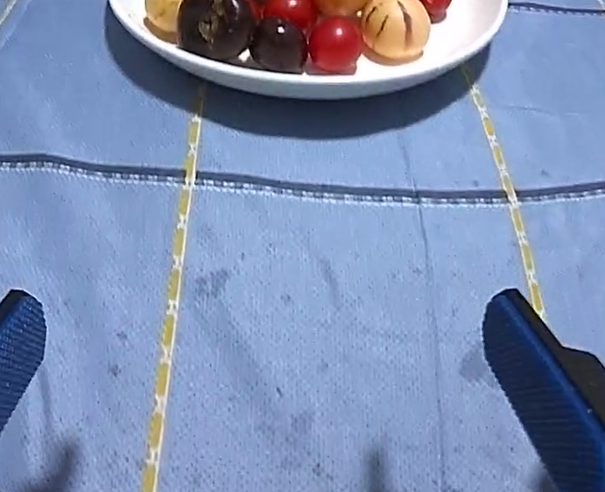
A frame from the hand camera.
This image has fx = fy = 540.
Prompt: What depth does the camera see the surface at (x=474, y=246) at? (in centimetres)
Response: Around 24.0 cm.

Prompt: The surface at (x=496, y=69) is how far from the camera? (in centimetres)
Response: Around 30.7 cm.

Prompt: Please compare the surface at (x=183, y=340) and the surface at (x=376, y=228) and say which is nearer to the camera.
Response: The surface at (x=183, y=340).

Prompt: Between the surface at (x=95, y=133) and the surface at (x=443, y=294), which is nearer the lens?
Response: The surface at (x=443, y=294).

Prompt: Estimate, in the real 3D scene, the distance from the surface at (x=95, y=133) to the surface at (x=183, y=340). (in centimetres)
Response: Around 12.5 cm.

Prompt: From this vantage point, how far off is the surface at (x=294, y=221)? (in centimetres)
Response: Around 24.2 cm.

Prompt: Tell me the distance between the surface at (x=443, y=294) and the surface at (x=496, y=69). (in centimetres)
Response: Around 16.3 cm.

